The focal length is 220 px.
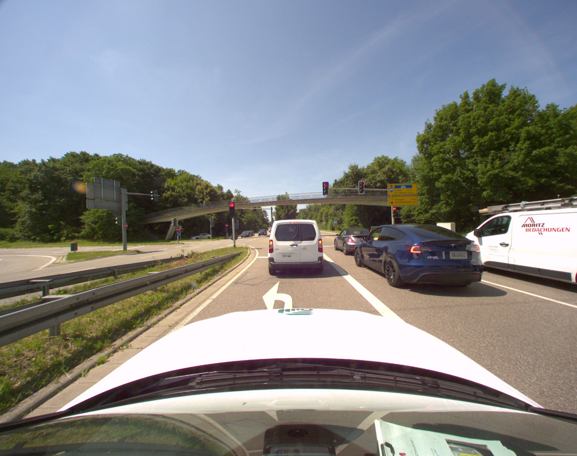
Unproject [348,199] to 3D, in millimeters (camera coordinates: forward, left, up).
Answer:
(35419, -9133, 4381)

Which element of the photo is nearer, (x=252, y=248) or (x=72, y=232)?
(x=252, y=248)

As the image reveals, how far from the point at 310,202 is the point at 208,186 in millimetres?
35503

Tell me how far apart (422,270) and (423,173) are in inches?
901

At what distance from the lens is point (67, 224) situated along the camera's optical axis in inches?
1848

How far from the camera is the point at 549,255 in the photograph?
5.18 meters

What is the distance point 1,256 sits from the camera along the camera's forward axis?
78.0 ft

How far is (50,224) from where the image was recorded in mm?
45359

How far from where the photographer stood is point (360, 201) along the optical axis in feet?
114

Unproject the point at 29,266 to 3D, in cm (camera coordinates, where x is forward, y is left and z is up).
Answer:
(1412, 1723, -256)

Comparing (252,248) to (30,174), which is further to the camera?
(30,174)

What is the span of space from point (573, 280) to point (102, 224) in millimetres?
58137

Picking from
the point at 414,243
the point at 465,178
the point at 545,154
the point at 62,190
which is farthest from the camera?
the point at 62,190

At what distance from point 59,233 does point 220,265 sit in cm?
5767

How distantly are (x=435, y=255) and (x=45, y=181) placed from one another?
6838 cm

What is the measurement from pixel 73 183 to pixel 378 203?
65.6m

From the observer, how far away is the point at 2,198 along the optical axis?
2067 inches

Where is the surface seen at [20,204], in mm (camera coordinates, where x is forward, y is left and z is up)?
(49986, 63095, 5121)

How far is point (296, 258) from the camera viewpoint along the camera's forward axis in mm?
6721

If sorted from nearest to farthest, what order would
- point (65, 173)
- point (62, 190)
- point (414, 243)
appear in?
1. point (414, 243)
2. point (62, 190)
3. point (65, 173)

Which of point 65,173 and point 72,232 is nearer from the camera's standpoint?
point 72,232

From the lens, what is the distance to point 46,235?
4410 centimetres

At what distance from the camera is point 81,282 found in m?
5.75
